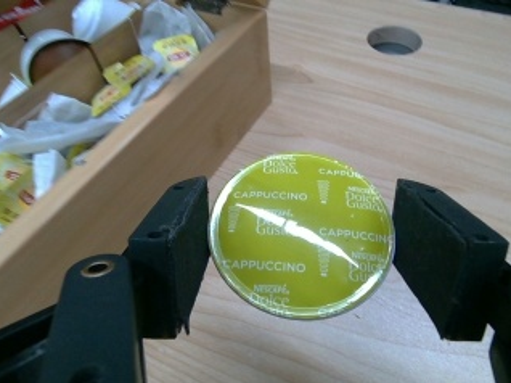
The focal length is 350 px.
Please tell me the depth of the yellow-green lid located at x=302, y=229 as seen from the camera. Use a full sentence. The distance from the camera to the yellow-green lid located at x=302, y=229 is 8.7 centimetres.
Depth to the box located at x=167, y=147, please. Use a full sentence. In camera coordinates, the box located at x=167, y=147 has a depth of 18.5 centimetres.
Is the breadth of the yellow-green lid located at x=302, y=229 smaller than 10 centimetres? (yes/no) Yes
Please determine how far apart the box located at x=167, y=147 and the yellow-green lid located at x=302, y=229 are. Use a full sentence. Between the box located at x=167, y=147 and the yellow-green lid located at x=302, y=229, the distance is 12.1 centimetres.
